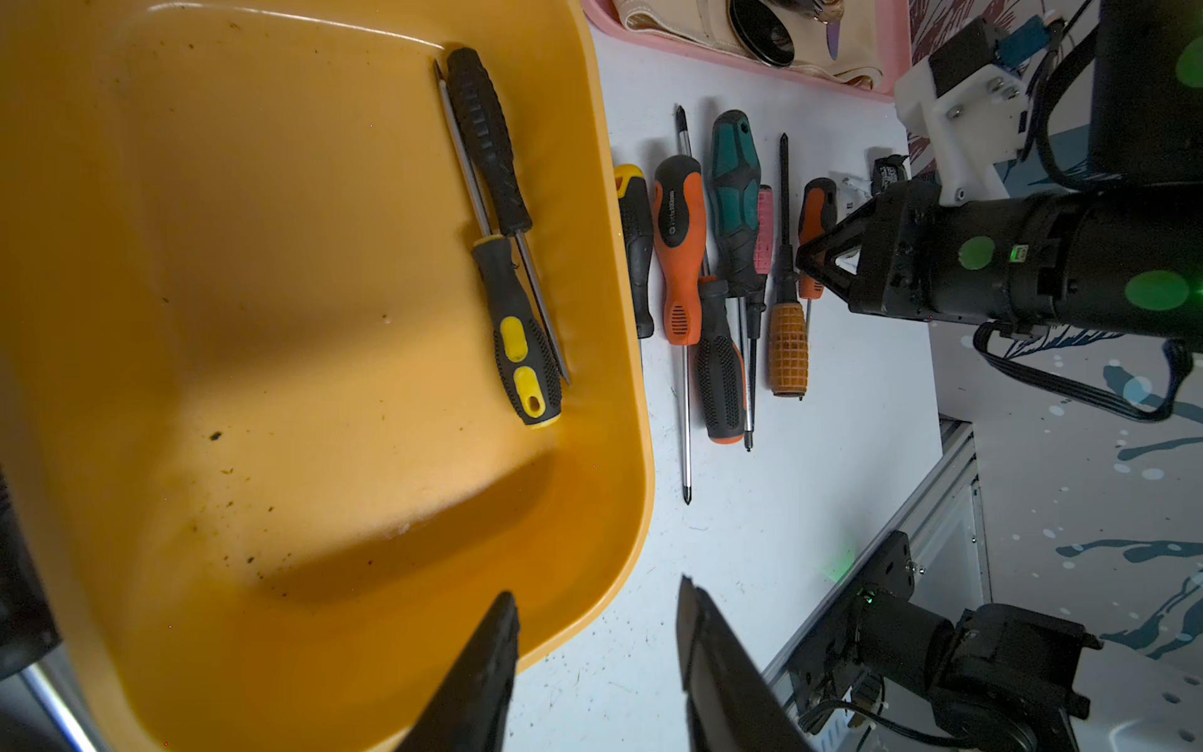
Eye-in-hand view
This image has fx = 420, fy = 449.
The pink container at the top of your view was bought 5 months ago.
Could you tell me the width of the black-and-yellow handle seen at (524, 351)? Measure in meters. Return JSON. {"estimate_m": 0.021}
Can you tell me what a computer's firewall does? It monitors network traffic and blocks connections that its rules don't allow.
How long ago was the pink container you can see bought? 5 months ago
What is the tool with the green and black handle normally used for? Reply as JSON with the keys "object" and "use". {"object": "screwdriver", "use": "turning screws to tighten or loosen them"}
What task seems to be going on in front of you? Screwdrivers seem to be getting sorted between a bin and the table.
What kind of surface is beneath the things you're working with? They are on a white tabletop.
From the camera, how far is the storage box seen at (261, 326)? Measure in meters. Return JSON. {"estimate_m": 0.154}
